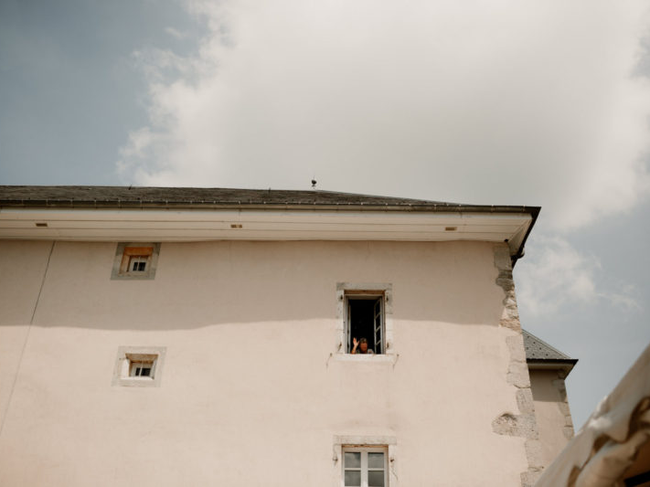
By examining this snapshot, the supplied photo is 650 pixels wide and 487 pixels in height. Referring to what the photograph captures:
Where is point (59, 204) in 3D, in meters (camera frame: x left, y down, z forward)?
(3.95, -0.58, 7.88)

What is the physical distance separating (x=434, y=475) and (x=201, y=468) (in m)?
3.00

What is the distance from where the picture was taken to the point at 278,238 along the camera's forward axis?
8411 millimetres

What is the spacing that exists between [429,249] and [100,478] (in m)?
5.63

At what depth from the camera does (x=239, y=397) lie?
721cm

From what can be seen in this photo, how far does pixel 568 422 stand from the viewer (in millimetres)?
9721

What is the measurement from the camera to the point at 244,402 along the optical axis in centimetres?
718

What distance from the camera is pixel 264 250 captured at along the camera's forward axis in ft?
27.4

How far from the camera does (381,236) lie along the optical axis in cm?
832

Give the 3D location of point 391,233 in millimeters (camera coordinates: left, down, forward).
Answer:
(-1058, -158, 8243)

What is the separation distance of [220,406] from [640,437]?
598cm

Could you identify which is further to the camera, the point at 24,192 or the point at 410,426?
the point at 24,192

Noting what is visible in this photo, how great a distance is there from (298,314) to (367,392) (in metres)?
1.52

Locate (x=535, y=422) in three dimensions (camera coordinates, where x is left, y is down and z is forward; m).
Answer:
(-2.85, 2.43, 7.00)

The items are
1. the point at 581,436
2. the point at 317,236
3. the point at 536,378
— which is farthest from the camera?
the point at 536,378

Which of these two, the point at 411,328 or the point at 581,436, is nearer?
the point at 581,436

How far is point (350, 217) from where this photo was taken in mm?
7837

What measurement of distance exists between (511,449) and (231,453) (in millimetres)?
3667

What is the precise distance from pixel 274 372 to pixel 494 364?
10.3 feet

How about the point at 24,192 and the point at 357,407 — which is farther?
the point at 24,192

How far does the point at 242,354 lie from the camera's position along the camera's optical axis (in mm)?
7514

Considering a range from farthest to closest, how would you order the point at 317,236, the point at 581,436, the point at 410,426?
1. the point at 317,236
2. the point at 410,426
3. the point at 581,436

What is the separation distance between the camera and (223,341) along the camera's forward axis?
7.63 metres
